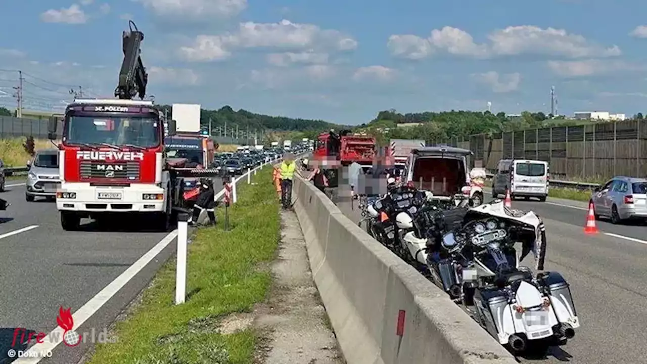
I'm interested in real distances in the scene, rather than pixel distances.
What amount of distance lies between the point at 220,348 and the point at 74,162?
12.5 m

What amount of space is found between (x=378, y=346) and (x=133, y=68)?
19798mm

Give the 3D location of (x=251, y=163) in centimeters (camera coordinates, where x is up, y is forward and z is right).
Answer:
(168, 7850, -632)

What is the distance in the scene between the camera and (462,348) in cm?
446

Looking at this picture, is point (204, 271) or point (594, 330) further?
point (204, 271)

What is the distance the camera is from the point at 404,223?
497 inches

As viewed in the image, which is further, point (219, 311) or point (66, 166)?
point (66, 166)

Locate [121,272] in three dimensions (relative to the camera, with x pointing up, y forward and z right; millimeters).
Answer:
(-1367, 13453, -3068)

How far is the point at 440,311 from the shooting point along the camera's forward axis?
535 cm

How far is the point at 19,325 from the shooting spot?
923cm

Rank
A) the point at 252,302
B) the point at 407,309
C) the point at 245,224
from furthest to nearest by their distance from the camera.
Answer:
the point at 245,224, the point at 252,302, the point at 407,309

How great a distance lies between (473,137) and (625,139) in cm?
2942

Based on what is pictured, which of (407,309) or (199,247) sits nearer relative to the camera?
(407,309)

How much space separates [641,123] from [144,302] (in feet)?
113

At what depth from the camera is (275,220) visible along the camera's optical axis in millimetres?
22016

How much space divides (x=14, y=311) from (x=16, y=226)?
10697 mm

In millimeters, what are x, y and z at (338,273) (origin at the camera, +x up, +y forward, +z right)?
(-1054, 10195, 177)

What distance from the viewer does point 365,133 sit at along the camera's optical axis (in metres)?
60.1

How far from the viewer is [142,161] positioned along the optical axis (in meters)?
19.4

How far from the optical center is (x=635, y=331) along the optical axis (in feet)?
30.8

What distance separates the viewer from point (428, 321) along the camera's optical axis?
5.16 metres

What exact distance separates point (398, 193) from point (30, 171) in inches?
743

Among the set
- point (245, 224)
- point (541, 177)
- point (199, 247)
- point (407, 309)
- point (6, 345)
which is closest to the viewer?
point (407, 309)
